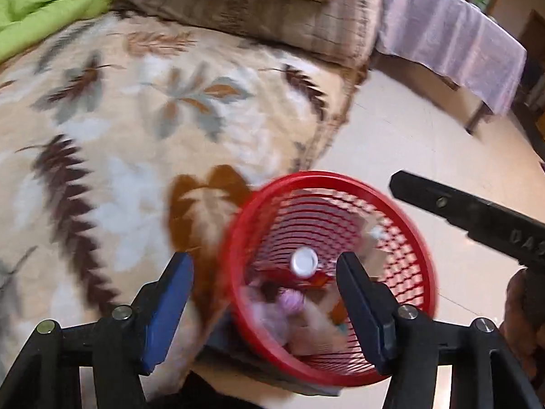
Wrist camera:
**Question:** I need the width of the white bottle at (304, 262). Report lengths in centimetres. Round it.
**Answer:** I'd put it at 3 centimetres.

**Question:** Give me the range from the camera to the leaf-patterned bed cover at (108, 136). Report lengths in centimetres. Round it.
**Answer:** 26 centimetres.

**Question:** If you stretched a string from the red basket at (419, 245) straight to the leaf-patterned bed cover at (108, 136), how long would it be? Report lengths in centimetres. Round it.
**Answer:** Somewhere around 35 centimetres.

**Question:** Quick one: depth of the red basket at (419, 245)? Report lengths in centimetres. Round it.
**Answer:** 26 centimetres from the camera.

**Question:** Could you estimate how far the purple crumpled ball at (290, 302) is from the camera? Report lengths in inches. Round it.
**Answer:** About 11 inches from the camera.

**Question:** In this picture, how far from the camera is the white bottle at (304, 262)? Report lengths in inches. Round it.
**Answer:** The depth is 11 inches.

